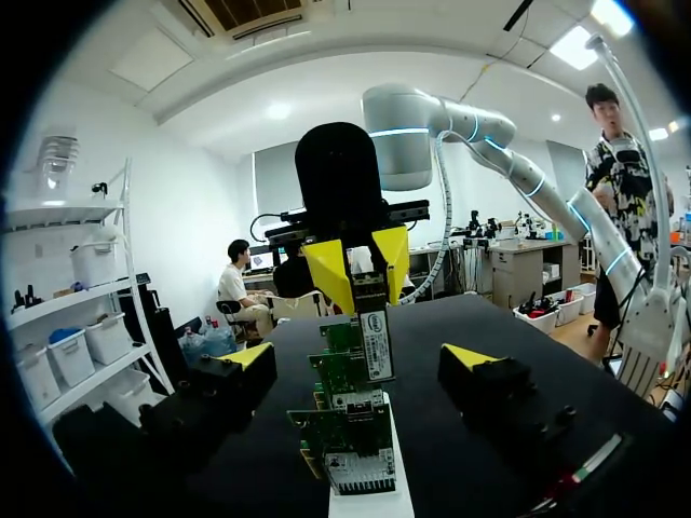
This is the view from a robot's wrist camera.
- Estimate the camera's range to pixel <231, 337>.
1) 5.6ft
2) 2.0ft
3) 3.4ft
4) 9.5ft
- 1
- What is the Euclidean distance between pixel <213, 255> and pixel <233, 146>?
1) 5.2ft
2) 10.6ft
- 1
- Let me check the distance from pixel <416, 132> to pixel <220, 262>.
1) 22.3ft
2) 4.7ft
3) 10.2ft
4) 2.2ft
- 3
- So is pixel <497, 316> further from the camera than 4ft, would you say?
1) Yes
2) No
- 2
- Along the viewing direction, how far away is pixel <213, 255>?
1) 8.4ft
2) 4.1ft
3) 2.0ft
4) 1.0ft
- 1
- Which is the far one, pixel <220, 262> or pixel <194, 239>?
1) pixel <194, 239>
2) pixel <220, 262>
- 2
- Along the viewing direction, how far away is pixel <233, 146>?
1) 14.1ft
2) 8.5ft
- 2
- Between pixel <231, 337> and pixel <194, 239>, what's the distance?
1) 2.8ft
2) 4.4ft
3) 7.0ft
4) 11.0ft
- 2
